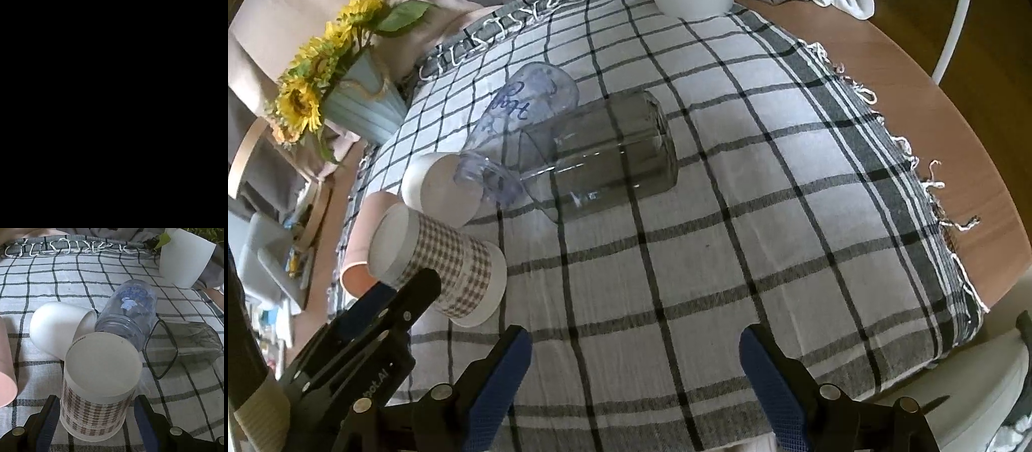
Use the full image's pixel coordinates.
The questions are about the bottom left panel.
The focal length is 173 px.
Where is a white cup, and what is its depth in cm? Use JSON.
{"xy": [57, 329], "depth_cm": 17.0}
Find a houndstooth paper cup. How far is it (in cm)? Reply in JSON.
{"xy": [96, 405], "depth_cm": 10.1}
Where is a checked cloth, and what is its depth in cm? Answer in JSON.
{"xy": [197, 394], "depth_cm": 20.2}
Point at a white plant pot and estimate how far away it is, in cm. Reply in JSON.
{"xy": [184, 254], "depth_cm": 31.8}
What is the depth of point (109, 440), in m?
0.16
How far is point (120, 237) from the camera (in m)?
0.43
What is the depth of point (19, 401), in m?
0.17
